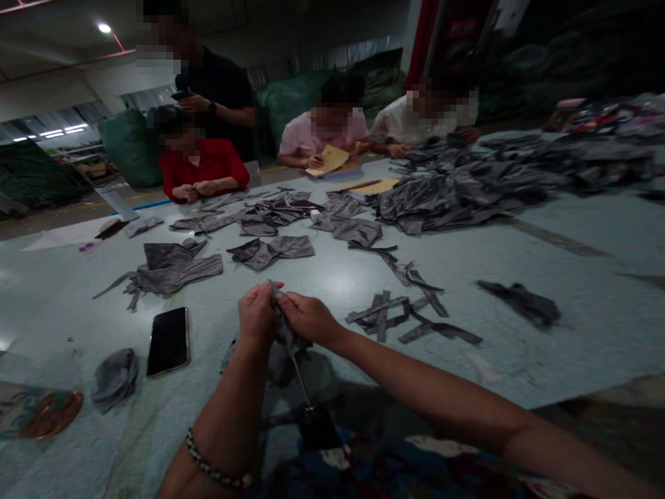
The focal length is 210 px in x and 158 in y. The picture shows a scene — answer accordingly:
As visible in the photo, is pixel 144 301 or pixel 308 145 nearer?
pixel 144 301

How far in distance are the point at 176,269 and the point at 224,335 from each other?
1.072 feet

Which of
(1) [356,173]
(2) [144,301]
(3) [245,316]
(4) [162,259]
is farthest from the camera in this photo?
(1) [356,173]

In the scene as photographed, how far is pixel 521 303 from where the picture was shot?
474mm

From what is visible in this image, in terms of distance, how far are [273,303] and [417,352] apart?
0.863 ft

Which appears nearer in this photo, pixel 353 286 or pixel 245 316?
pixel 245 316

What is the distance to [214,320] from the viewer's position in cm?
42.7

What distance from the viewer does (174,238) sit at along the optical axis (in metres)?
0.676

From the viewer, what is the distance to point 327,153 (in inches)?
42.78

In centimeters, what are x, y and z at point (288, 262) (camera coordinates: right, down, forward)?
(-12.1, 4.9, 58.2)

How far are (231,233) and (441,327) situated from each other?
667 mm

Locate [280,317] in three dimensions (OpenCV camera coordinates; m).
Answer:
(-0.075, 0.130, 0.303)

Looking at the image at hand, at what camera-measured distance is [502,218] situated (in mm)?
746

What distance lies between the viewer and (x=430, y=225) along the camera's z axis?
67.6 cm

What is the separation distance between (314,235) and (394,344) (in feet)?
1.375

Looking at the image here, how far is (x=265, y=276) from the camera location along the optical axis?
0.546 metres

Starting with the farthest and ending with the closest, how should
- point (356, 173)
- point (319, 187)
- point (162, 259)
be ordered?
1. point (356, 173)
2. point (319, 187)
3. point (162, 259)

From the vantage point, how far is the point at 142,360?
344 mm

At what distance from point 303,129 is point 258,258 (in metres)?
1.047

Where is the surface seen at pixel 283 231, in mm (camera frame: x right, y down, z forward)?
(-166, -82, 712)

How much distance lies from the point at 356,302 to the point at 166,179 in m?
1.230

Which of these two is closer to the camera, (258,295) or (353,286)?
(258,295)

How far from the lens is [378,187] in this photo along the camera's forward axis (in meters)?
0.924
